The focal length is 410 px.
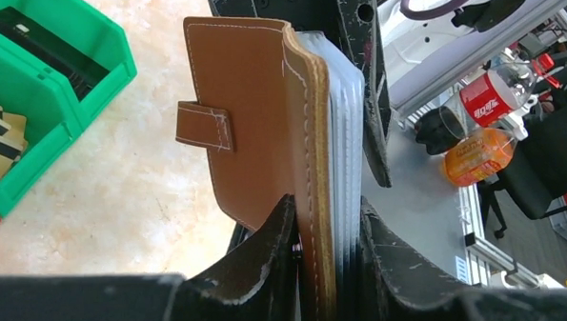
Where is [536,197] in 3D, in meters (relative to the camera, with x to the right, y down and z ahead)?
(1.557, 0.230, 2.385)

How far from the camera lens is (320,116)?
8.8 cm

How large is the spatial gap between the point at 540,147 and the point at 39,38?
2907 millimetres

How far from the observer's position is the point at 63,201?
46.2 cm

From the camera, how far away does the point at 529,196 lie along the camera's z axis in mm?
2344

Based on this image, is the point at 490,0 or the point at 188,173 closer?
the point at 490,0

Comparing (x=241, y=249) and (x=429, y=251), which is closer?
(x=241, y=249)

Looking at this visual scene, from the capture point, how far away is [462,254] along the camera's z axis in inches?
34.00

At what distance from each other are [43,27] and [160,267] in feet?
1.067

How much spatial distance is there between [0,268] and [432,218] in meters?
0.741

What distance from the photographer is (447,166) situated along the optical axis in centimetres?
99.3

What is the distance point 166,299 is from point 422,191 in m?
0.914

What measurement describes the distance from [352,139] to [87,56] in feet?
1.758

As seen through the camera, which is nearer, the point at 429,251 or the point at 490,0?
the point at 490,0

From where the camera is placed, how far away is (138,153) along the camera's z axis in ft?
1.775

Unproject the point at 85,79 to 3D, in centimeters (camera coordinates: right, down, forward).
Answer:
(-23.6, -9.8, 51.7)

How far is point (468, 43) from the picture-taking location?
2.791 ft

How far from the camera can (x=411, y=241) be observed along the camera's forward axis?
2.559ft

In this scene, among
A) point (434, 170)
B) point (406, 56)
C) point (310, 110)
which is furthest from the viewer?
point (434, 170)

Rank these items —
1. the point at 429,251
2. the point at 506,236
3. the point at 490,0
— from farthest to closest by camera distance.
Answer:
the point at 506,236, the point at 429,251, the point at 490,0

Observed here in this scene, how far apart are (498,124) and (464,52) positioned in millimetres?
198

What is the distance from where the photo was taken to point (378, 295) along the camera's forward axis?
0.077 meters

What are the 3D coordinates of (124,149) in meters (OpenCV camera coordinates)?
(-0.195, -0.015, 0.532)
